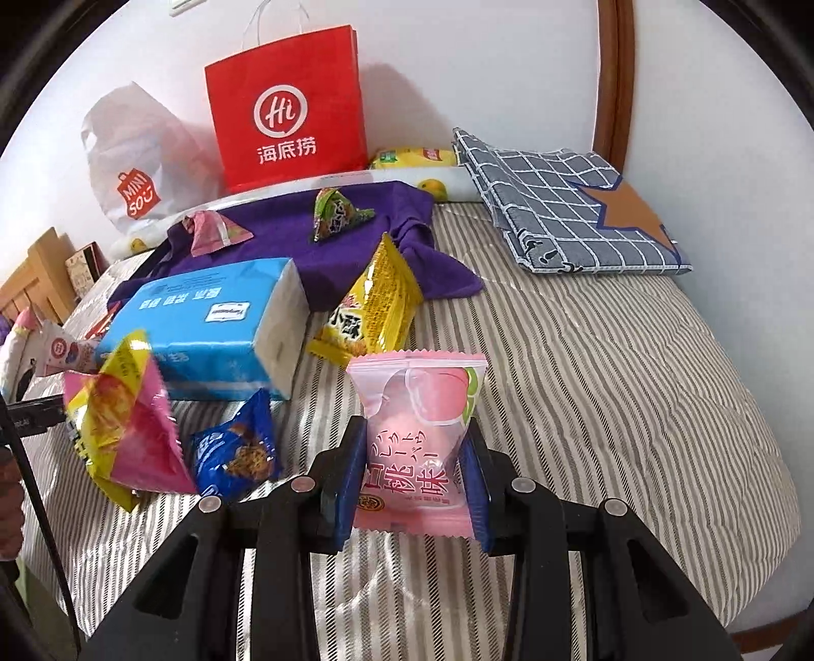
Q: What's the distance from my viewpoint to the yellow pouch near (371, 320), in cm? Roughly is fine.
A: 18 cm
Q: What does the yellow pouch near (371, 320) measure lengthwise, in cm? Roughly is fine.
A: 8 cm
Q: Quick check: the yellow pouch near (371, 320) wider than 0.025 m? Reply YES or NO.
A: YES
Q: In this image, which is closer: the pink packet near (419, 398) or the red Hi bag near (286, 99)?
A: the pink packet
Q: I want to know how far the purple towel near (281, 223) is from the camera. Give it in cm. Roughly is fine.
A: 35 cm
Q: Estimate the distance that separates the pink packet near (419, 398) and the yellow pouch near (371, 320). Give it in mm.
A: 91 mm
